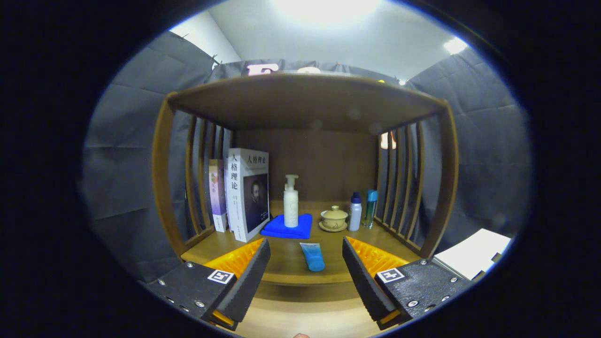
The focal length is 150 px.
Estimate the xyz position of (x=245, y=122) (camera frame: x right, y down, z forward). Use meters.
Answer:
(-0.169, -0.175, 0.397)

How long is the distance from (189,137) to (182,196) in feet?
2.042

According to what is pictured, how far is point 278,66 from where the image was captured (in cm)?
89.4

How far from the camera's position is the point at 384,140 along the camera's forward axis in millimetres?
467

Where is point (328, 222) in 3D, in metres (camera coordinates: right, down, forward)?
(0.068, 0.155, 0.414)

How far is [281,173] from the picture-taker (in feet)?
1.704

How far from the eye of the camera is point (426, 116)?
243 millimetres

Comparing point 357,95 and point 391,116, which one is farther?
point 391,116

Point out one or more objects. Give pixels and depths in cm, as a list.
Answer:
- folded blue cloth [281, 230]: 39.1 cm
- white pump bottle [290, 203]: 42.4 cm
- lidded tea cup [334, 218]: 40.4 cm
- blue tube [312, 256]: 26.4 cm
- wooden bench [286, 267]: 24.9 cm

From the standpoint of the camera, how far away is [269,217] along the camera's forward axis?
19.05 inches

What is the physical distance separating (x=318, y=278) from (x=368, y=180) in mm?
423

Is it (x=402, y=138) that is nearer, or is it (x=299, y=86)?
(x=299, y=86)

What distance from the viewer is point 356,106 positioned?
0.273 metres

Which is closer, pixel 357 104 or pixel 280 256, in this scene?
pixel 357 104

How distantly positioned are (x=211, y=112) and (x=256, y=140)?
0.750 feet

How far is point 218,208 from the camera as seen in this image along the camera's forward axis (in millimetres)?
355

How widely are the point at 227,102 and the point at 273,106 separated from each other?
9.8 centimetres

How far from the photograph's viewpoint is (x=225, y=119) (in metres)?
0.350
